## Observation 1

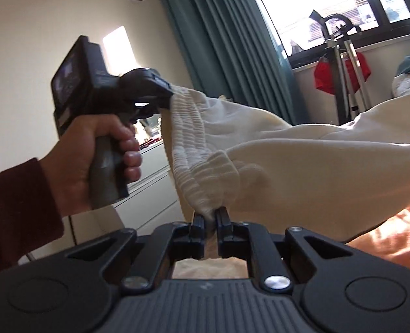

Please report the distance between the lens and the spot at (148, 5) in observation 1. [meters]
Close to 1.78 meters.
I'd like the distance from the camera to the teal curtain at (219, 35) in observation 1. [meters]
That's 1.73 meters.
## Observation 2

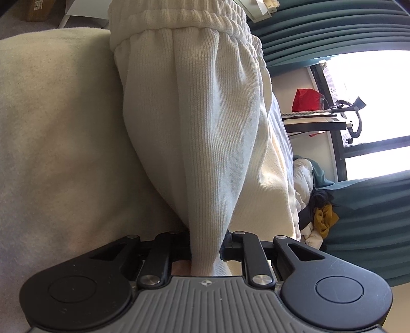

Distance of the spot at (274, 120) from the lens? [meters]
The spot at (274, 120) sits about 0.40 meters away.
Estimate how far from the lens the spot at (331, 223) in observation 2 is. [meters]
That's 1.16 meters.
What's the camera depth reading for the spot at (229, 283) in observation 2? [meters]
Roughly 0.06 meters from the viewpoint.
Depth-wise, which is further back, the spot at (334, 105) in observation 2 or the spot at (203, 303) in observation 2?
The spot at (334, 105) in observation 2, by depth.
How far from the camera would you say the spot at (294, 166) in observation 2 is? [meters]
Approximately 1.12 meters.
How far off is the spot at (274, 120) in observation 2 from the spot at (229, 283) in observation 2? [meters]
They're about 0.41 meters apart.
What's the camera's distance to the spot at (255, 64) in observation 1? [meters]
The camera is 1.64 meters from the spot at (255, 64) in observation 1.
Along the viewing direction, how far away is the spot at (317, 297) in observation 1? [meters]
The depth is 0.05 meters.
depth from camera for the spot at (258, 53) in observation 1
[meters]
I'd estimate 1.58 meters.
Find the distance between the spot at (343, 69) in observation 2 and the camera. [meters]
1.07 meters.
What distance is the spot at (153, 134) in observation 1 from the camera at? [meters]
Close to 1.67 meters.
